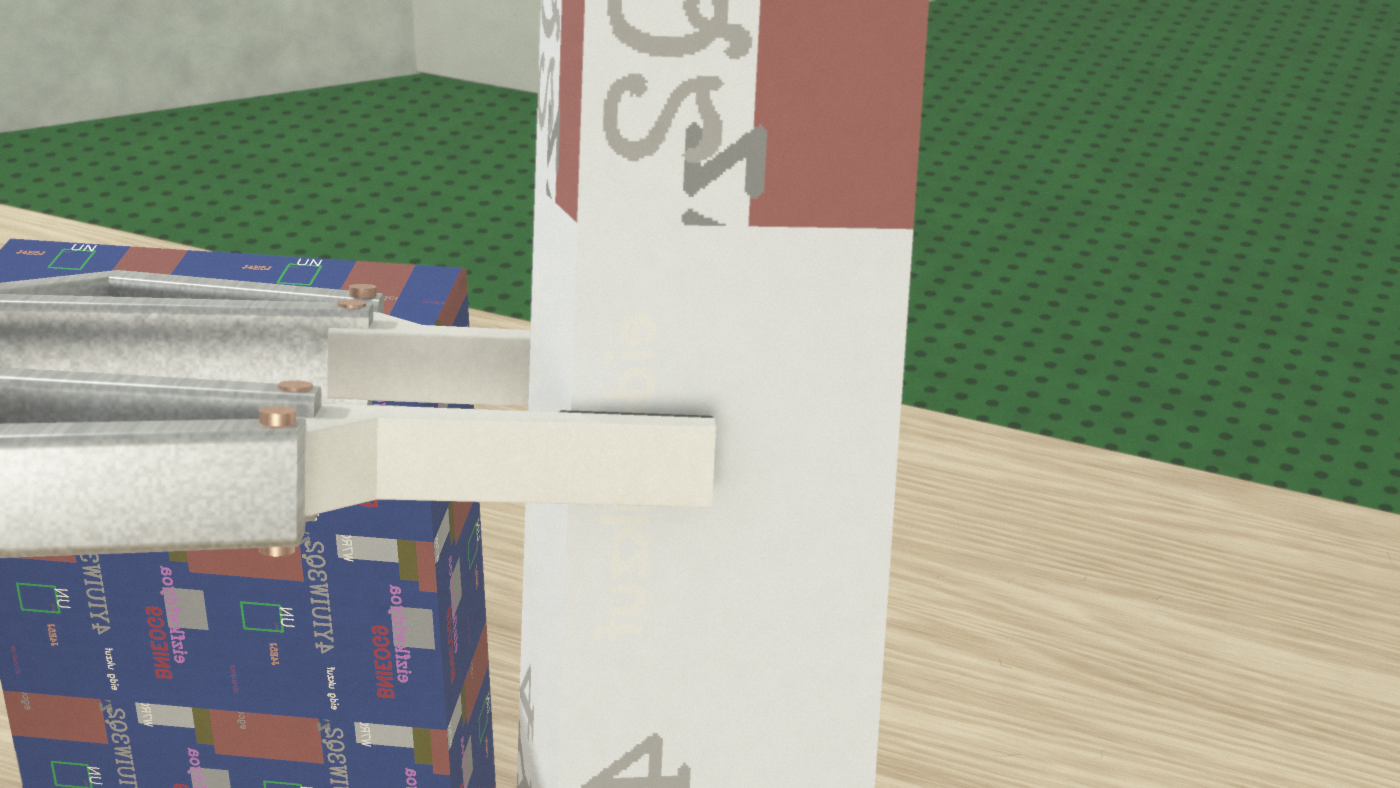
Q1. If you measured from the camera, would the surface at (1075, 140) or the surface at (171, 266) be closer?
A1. the surface at (171, 266)

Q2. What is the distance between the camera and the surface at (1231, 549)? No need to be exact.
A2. 699 millimeters

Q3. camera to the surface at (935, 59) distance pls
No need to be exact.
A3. 3182 millimeters

